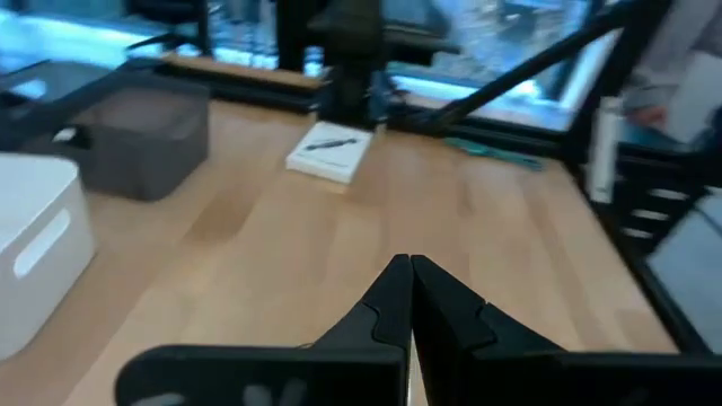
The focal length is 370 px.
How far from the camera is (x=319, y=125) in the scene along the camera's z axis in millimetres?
535

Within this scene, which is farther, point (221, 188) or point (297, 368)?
point (221, 188)

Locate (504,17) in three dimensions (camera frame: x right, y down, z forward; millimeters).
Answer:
(1092, -1473, 2814)

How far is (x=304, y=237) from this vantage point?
0.372 m

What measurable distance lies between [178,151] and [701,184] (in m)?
0.765

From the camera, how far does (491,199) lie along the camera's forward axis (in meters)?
0.476

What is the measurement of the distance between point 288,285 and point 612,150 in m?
0.494

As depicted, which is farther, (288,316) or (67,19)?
(67,19)

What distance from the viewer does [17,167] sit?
0.903ft

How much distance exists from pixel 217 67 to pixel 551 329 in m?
0.664

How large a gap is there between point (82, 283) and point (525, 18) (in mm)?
3273

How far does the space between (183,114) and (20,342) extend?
0.776 ft

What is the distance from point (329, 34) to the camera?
50.5cm

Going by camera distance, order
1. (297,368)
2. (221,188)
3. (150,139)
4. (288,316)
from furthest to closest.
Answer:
(221,188) > (150,139) > (288,316) > (297,368)

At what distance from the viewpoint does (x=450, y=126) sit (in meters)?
0.583

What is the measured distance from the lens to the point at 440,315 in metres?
0.069

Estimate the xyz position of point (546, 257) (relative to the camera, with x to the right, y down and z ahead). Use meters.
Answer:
(0.202, 0.056, 0.402)

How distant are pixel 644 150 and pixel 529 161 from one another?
222 millimetres

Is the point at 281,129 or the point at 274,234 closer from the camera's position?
the point at 274,234

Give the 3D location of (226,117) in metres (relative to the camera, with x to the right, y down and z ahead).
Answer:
(-0.206, -0.133, 0.544)

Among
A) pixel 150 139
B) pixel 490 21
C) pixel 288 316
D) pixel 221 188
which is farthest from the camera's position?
pixel 490 21

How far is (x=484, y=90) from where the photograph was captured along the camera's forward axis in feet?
1.787

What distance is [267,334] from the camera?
0.284 meters
